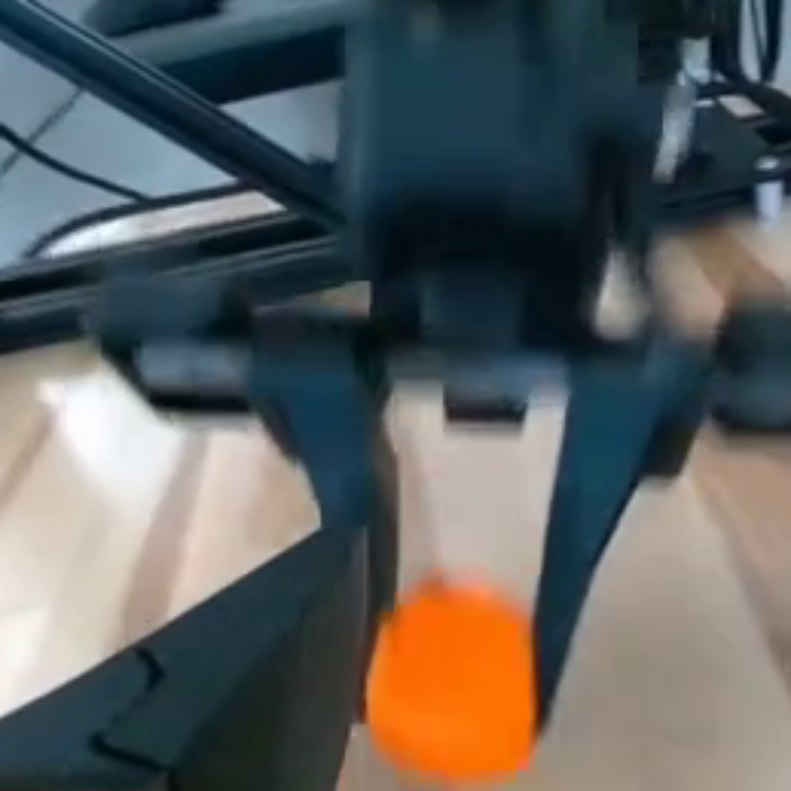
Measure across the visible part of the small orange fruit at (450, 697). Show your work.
True size ≈ 3.9 cm
Edges: (450, 578), (450, 783)
Apparent size = 783 - 578 = 205 px
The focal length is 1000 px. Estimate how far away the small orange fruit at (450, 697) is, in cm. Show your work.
Distance from the camera = focal length * true size / apparent size = 1000 * 3.9 / 205 = 19.0 cm
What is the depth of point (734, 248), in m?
0.46
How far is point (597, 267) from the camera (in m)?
0.22
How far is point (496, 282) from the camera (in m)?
0.22
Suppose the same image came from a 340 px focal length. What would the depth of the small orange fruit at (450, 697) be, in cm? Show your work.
Distance from the camera = focal length * true size / apparent size = 340 * 3.9 / 205 = 6.5 cm
